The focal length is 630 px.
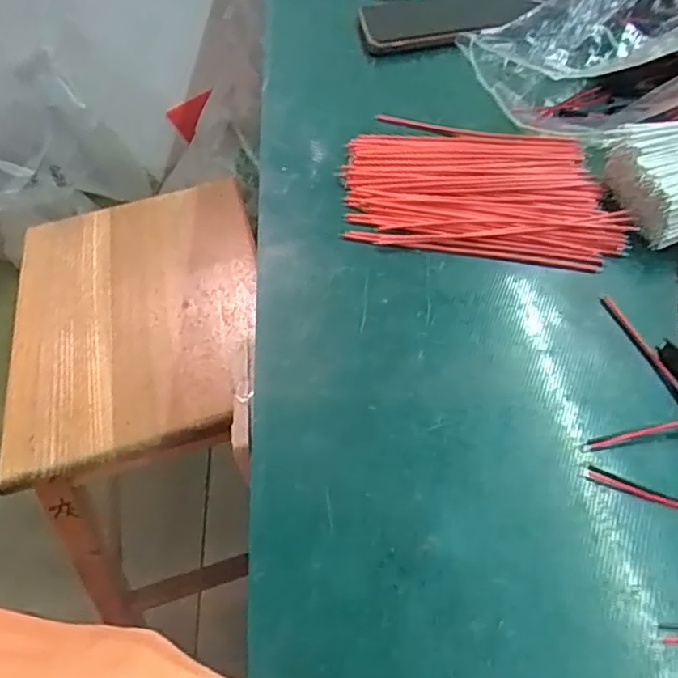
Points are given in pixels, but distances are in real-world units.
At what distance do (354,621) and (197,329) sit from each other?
1.421 feet

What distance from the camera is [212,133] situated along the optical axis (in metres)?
1.211

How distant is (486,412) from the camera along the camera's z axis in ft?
0.938

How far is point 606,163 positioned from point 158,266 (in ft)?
1.597

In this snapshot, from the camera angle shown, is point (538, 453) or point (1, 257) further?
point (1, 257)

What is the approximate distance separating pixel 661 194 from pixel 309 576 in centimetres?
26.4

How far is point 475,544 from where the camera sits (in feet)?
0.822

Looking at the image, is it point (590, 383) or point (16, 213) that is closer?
point (590, 383)

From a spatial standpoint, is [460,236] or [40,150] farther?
[40,150]

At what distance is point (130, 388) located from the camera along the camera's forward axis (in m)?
0.593

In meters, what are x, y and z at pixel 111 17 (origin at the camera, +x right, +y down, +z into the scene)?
(-0.434, -0.613, 1.197)

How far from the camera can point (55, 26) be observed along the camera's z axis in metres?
1.246

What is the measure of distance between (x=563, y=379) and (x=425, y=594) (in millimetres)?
120

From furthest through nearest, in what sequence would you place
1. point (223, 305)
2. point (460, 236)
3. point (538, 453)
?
point (223, 305)
point (460, 236)
point (538, 453)

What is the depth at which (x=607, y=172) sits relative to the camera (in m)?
0.373

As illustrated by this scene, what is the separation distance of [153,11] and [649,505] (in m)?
1.217

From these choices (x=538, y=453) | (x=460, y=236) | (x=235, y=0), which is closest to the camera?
(x=538, y=453)

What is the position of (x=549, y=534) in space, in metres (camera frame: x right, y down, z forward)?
(0.084, 0.078, 0.252)

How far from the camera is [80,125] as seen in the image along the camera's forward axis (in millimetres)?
1329

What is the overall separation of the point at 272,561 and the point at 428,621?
63mm

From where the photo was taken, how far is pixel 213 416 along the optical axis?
0.547m

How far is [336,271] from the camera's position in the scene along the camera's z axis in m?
0.350

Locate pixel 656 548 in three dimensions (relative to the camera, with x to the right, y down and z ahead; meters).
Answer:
(0.123, 0.081, 0.243)
